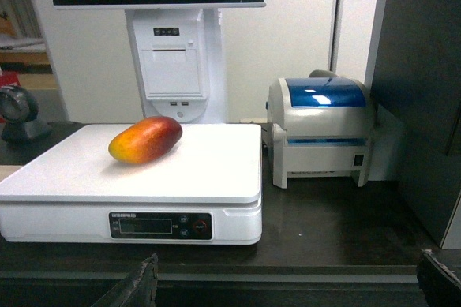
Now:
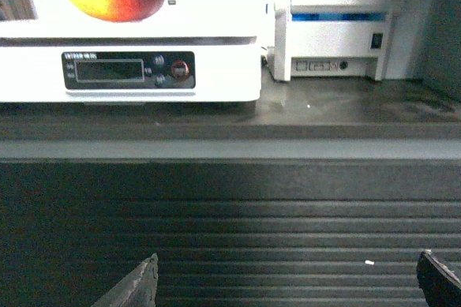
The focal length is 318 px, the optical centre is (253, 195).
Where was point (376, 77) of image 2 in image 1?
[359, 185]
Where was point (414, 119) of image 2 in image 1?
[381, 257]
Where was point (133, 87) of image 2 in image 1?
[163, 237]
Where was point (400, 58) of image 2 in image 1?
[380, 167]
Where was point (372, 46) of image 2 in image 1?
[355, 164]
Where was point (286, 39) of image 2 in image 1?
[283, 158]
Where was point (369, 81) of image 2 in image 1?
[353, 185]
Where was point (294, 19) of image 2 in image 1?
[289, 144]
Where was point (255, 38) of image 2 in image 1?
[257, 201]
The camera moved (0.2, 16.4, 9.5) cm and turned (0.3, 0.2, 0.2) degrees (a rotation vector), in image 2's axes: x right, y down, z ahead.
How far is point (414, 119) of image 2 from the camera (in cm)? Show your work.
Match in image 1: (381, 257)
Lens distortion: small
Without the rotation = (381, 257) rotated by (-0.3, -0.2, -0.2) degrees = (380, 258)
Shift in y = 258 - 119 = 139 px
Pixels from centre = 258 - 195 = 63 px
Depth = (focal length * move down - pixels from centre * move ahead) / shift = (318 * 16.4 - 63 * 9.5) / 139 = (5215.2 - 598.5) / 139 = 4616.7 / 139 = 33.2 cm
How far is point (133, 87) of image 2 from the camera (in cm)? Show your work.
Match in image 1: (163, 237)
Lens distortion: small
Without the rotation = (163, 237) rotated by (-0.3, -0.2, -0.2) degrees = (162, 239)
Shift in y = 239 - 87 = 152 px
Pixels from centre = 239 - 195 = 44 px
Depth = (focal length * move down - pixels from centre * move ahead) / shift = (318 * 16.4 - 44 * 9.5) / 152 = (5215.2 - 418) / 152 = 4797.2 / 152 = 31.6 cm
